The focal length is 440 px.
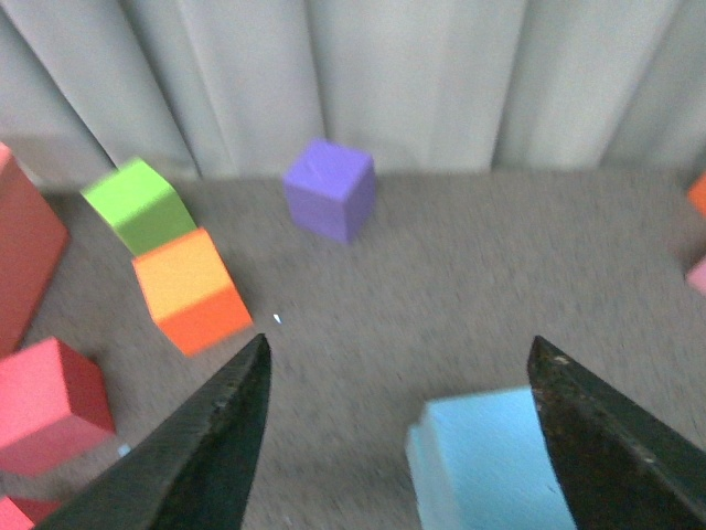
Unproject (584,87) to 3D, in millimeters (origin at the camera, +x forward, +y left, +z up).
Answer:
(377, -201, 159)

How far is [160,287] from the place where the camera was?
1.040 feet

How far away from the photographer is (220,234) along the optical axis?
42.3cm

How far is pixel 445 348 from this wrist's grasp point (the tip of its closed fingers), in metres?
0.265

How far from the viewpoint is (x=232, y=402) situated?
0.249 ft

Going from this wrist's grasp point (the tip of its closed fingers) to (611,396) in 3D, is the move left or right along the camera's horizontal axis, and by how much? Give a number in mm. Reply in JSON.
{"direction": "right", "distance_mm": 38}

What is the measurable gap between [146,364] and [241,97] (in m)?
0.247

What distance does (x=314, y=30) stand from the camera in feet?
1.143

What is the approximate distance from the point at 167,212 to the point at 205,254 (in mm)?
77

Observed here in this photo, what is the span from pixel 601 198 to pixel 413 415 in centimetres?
30.3

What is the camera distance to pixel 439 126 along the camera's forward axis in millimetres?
404

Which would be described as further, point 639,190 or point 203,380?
point 639,190

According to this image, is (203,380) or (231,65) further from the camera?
(231,65)

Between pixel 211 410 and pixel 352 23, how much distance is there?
14.13 inches

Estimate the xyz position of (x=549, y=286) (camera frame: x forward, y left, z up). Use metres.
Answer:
(0.387, -0.174, -0.013)

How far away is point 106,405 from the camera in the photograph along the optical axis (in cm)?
31.9

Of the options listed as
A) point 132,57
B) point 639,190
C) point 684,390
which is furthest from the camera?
point 639,190

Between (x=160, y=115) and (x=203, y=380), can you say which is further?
(x=160, y=115)

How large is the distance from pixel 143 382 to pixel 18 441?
0.088 m

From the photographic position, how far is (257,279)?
39.4 centimetres

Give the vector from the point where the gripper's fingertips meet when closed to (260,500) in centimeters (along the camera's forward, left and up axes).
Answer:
(19.2, 7.0, -13.2)

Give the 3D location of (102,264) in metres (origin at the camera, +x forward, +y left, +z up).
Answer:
(0.412, 0.235, 0.007)

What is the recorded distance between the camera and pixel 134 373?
1.126 ft

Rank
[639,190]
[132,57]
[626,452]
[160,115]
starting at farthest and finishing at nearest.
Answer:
1. [639,190]
2. [160,115]
3. [132,57]
4. [626,452]

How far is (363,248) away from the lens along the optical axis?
41.3 centimetres

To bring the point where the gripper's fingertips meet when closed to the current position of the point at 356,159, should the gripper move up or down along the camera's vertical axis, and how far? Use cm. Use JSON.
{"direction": "up", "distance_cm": 12.1}

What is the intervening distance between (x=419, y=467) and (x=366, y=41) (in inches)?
12.88
